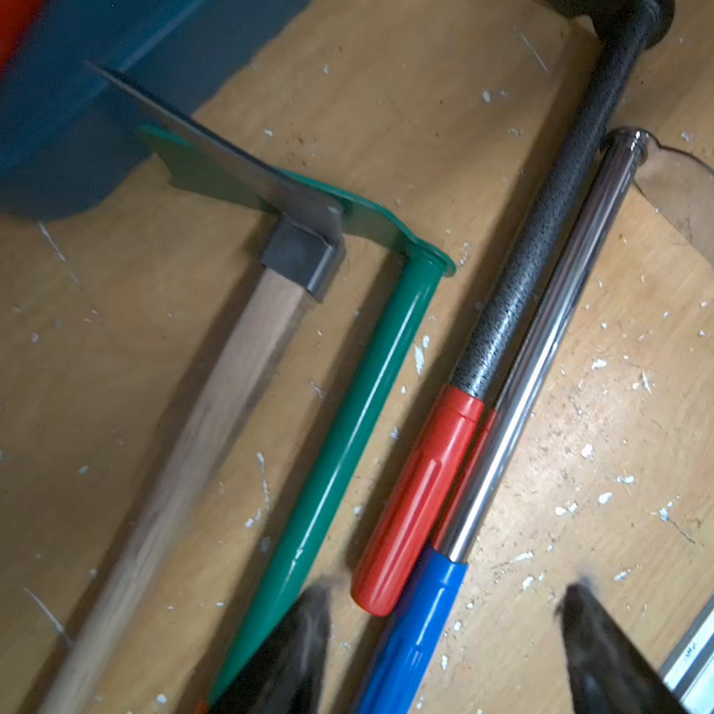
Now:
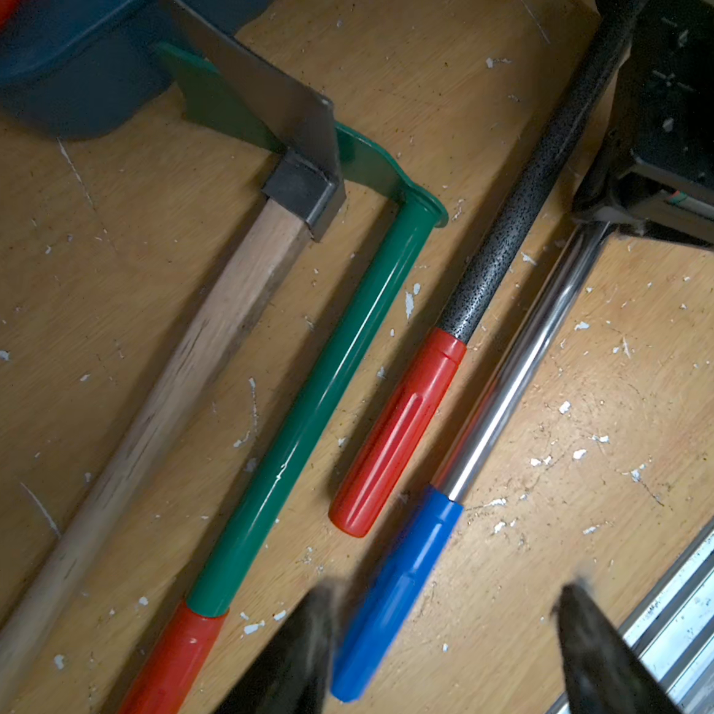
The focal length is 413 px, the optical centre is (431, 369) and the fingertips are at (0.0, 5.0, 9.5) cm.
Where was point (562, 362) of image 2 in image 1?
[581, 404]
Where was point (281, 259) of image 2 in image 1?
[284, 330]
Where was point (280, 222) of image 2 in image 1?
[280, 291]
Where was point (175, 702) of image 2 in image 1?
out of view
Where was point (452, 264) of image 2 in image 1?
[463, 313]
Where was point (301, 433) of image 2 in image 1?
[317, 510]
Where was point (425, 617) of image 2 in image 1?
[457, 684]
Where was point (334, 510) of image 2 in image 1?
[357, 587]
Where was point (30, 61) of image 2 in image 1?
[1, 159]
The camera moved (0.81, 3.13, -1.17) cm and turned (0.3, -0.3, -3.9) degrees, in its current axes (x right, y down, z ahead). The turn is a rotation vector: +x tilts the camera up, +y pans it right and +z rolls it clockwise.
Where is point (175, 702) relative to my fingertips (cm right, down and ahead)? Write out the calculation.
Match in image 1: out of view, so can't triangulate
Estimated depth ≈ 20.3 cm
Right of the camera ≈ -12.7 cm
Down from the camera ≈ 15.4 cm
From the fingertips = (right, down, depth) - fingertips = (-12.7, 15.4, 20.3) - (0.0, 5.0, 9.5) = (-12.7, 10.4, 10.8) cm
If I closed now, would that point be between the fingertips? no
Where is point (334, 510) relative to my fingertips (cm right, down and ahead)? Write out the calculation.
Match in image 1: (357, 587)
Lens distortion: small
Corrected for the turn = (357, 587) rotated by (-0.3, 0.3, 3.9) degrees = (344, 584)
Parallax in y = 584 - 510 = 74 px
Pixels from centre = 584 - 369 = 215 px
Depth = (focal length * move down - pixels from centre * move ahead) / parallax = (413 * 3.13 - 215 * (-1.17)) / 74 = (1292.69 - (-251.55)) / 74 = 1544.24 / 74 = 20.9 cm
Right of the camera ≈ -4.9 cm
Down from the camera ≈ 6.7 cm
From the fingertips = (right, down, depth) - fingertips = (-4.9, 6.7, 20.9) - (0.0, 5.0, 9.5) = (-4.9, 1.7, 11.4) cm
If I closed now, would that point be between the fingertips? no
